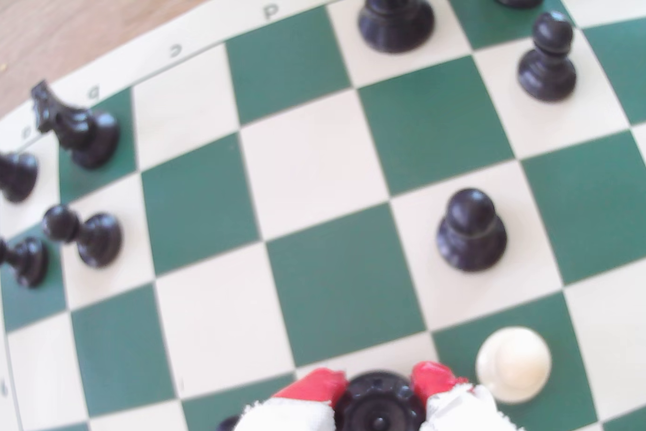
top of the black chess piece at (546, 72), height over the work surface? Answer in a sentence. The top of the black chess piece at (546, 72) is 1.1 inches above the work surface.
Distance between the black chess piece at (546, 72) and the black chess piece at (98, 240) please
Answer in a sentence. The distance separating the black chess piece at (546, 72) and the black chess piece at (98, 240) is roughly 5.7 inches.
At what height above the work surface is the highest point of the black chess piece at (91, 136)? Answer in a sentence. Measured up from the work surface, the highest point of the black chess piece at (91, 136) is at 1.4 inches.
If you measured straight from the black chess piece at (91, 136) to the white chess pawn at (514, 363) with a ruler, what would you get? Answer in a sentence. A string stretched from the black chess piece at (91, 136) to the white chess pawn at (514, 363) would measure 5.9 inches.
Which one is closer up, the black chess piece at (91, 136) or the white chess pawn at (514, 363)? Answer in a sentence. Between the black chess piece at (91, 136) and the white chess pawn at (514, 363), the one that comes first in depth is the white chess pawn.
